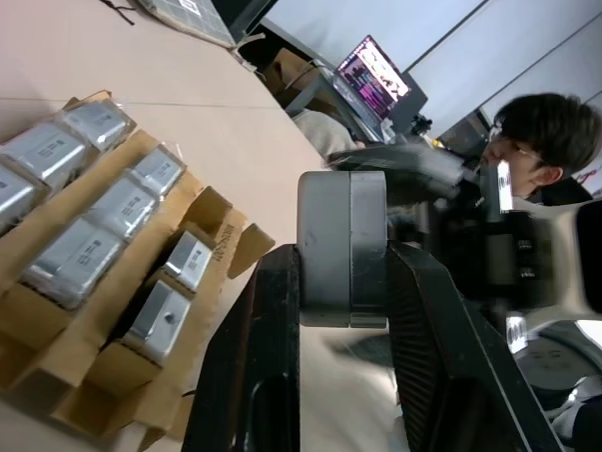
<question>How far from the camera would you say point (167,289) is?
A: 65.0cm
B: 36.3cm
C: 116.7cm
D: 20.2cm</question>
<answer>D</answer>
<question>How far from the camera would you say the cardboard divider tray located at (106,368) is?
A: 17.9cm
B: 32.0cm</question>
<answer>A</answer>
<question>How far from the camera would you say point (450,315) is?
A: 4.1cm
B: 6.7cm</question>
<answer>B</answer>
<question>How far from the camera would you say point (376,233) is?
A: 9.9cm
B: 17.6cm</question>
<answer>A</answer>
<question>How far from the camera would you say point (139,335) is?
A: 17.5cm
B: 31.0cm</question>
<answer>A</answer>
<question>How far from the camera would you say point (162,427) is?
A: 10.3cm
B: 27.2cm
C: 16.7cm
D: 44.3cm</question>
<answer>C</answer>
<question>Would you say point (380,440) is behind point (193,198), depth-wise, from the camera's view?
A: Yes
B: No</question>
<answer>A</answer>
